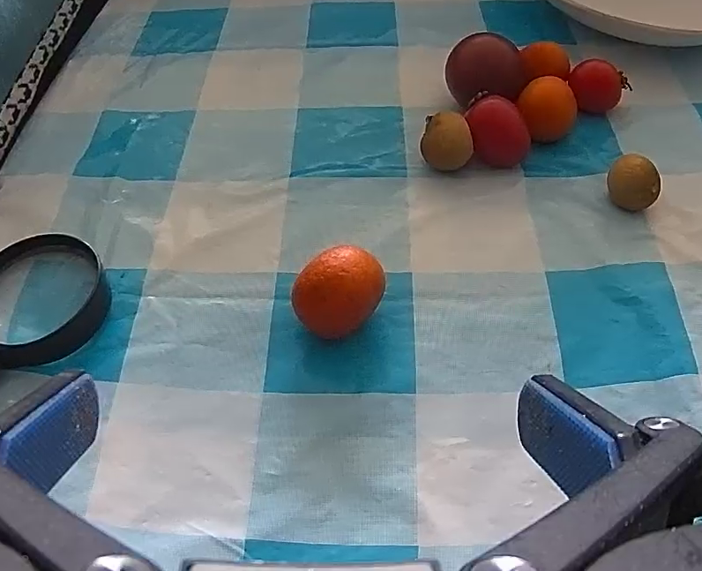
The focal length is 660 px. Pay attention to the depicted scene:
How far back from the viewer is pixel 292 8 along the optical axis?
405mm

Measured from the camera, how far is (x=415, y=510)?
0.209 metres

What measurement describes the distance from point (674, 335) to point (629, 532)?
7.55 inches

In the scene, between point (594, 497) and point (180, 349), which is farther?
point (180, 349)

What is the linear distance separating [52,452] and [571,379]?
0.184 m

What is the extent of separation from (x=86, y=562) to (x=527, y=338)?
0.685 feet

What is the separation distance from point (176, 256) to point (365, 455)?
0.122 m

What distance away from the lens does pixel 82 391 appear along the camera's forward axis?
128mm

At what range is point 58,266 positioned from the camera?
267 mm

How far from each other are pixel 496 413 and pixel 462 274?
6.4 centimetres

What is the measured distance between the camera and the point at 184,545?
7.94 inches

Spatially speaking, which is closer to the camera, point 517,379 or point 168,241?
point 517,379

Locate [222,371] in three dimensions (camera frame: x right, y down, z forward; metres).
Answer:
(-0.048, 0.033, 0.244)

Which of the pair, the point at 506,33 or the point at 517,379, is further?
the point at 506,33

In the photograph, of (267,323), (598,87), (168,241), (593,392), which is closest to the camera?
(593,392)

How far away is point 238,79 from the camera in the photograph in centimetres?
35.8

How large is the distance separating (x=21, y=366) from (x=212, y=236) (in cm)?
10.1

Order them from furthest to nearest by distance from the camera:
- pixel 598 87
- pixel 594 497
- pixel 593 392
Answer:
pixel 598 87 > pixel 593 392 > pixel 594 497

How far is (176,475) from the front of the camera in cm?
21.8

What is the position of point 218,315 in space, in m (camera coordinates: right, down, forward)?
(-0.053, 0.012, 0.260)

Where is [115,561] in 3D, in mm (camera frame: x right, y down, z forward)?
(-25, 31, 65)

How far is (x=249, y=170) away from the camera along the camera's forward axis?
0.312m

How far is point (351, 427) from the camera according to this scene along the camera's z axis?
22.9cm
